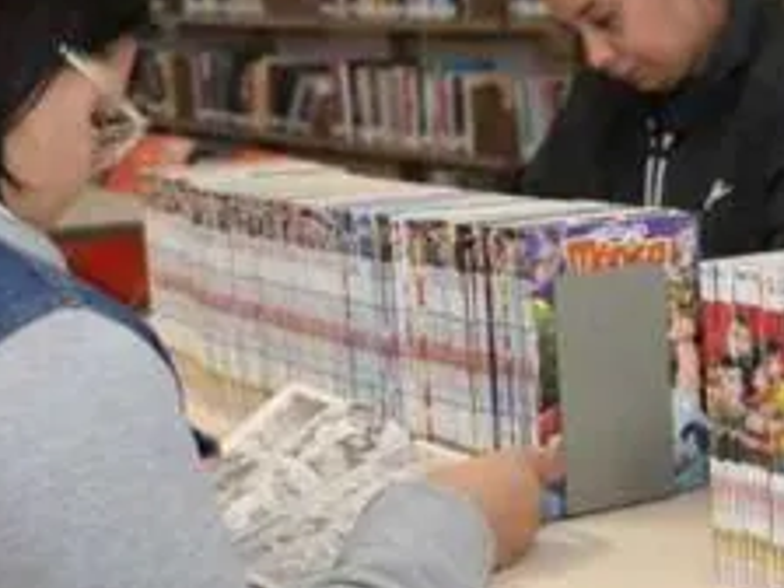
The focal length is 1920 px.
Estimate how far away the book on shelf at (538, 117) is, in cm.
497.3
